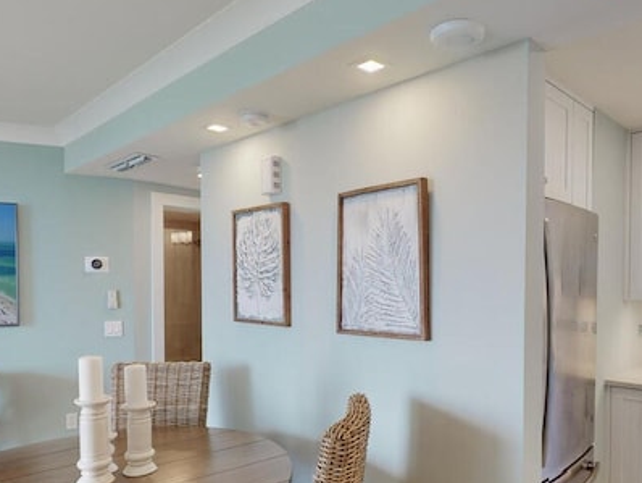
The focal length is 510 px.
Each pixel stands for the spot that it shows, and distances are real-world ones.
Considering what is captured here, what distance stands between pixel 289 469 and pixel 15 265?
9.30ft

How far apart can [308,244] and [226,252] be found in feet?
2.47

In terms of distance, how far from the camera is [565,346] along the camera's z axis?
1872 mm

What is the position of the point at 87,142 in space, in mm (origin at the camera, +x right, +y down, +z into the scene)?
(-1515, -625, 3572)

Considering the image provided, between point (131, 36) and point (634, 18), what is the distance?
2.03 m

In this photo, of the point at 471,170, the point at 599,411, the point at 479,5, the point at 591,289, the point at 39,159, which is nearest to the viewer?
the point at 479,5

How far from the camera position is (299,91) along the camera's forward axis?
2181 millimetres

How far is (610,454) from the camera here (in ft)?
8.61

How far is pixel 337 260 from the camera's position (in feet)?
7.35

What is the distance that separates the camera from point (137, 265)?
4.14 m

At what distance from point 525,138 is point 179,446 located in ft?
5.96

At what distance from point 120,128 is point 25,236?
4.18ft

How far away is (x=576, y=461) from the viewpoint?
196cm

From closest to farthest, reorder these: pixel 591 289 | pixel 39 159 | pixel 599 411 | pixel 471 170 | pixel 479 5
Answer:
pixel 479 5 < pixel 471 170 < pixel 591 289 < pixel 599 411 < pixel 39 159

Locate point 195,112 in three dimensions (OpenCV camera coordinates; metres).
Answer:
(-0.57, -0.58, 2.49)

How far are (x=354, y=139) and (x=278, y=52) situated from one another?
469 mm

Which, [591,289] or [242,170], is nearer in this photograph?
[591,289]

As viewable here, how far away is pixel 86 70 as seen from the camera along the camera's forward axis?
2860mm

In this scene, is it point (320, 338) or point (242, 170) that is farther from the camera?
point (242, 170)

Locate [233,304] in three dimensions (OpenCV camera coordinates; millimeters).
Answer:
(-491, 369, 2917)

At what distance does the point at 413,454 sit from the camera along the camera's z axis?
74.7 inches

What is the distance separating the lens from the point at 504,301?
5.44 ft

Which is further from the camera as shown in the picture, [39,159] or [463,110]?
[39,159]
